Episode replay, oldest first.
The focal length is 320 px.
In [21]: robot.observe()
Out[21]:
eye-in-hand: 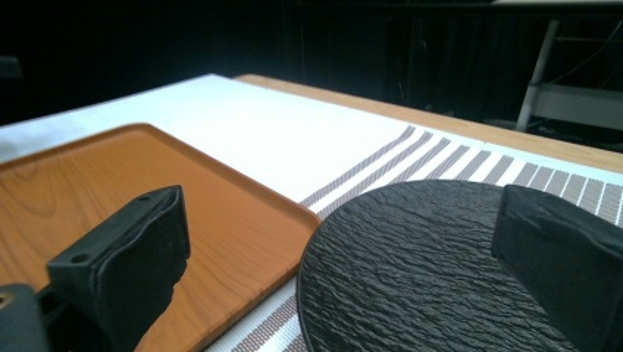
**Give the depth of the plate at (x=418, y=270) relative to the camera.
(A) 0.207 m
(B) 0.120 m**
A

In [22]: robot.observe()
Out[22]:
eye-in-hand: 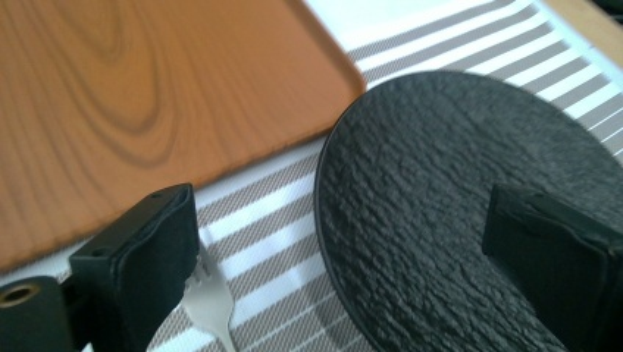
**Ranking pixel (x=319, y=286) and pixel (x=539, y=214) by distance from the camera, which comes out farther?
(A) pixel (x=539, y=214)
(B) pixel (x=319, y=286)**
B

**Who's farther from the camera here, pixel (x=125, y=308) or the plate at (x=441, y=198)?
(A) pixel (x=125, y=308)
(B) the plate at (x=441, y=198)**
B

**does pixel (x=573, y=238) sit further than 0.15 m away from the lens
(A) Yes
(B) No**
B

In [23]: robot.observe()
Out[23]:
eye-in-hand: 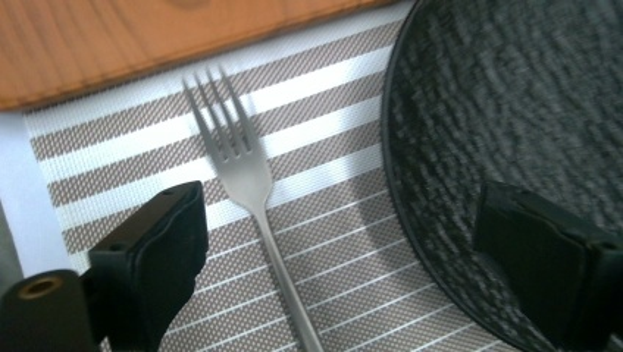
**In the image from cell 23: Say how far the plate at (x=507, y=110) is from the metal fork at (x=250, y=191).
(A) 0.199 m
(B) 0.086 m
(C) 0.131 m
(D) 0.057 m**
C

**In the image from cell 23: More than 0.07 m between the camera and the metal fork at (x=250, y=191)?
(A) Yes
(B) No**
A

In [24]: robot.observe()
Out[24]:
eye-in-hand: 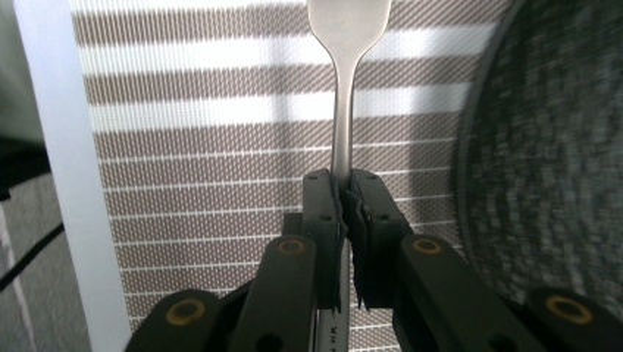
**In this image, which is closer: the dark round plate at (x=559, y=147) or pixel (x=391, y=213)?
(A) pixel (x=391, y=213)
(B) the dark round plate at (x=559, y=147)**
A

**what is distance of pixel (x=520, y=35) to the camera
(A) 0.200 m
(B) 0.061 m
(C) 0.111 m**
C

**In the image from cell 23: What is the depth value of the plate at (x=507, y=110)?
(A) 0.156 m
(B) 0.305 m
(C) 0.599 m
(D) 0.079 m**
A

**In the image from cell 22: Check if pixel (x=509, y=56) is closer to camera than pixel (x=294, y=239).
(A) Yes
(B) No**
B

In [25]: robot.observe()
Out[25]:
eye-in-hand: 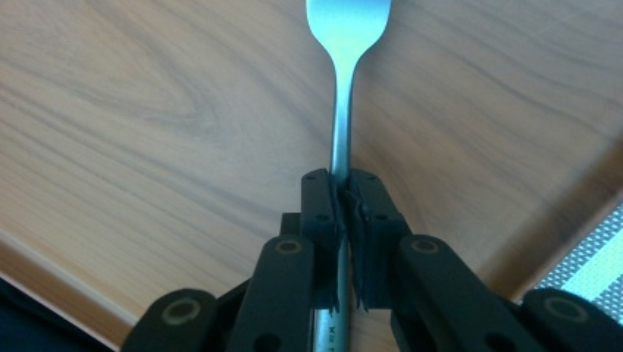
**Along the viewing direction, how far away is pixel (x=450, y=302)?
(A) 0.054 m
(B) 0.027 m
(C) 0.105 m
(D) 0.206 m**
A

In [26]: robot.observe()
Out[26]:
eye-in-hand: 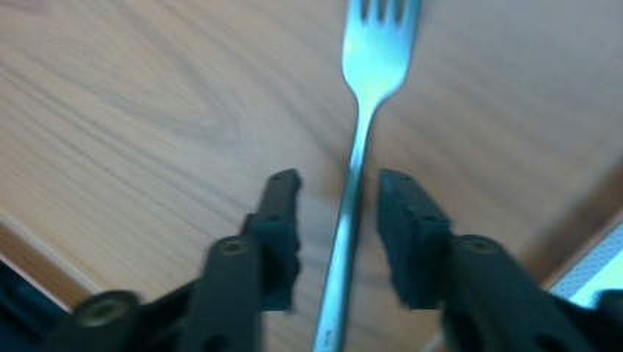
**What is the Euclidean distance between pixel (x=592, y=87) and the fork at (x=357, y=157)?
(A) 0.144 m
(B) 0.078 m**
B

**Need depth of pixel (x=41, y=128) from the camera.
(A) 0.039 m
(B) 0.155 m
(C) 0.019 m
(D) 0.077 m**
B

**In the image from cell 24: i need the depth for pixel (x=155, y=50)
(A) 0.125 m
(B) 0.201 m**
A

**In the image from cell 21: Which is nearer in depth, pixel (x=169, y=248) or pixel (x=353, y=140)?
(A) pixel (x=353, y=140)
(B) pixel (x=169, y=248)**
B

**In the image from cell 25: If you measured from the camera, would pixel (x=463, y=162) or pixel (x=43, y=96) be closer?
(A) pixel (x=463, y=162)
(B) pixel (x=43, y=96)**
A

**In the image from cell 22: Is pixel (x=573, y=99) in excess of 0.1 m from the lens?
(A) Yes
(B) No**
A

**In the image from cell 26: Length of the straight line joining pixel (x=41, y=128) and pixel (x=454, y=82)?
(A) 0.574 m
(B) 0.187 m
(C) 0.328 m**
B

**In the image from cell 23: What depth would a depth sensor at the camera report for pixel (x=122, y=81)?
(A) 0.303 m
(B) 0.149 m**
B

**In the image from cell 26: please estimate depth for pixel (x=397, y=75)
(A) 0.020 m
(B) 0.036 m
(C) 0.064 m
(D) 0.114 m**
D

